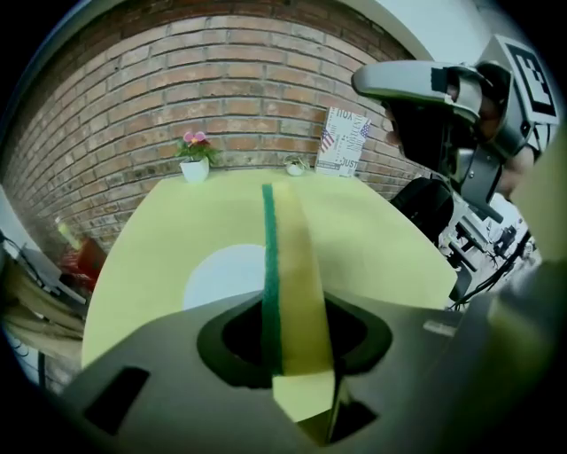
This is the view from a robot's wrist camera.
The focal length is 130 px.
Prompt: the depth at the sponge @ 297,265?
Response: 9.9 centimetres

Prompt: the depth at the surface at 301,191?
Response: 38.3 centimetres

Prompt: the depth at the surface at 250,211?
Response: 29.2 centimetres

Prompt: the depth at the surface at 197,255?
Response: 19.4 centimetres

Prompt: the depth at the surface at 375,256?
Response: 23.4 centimetres

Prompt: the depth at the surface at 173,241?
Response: 20.4 centimetres

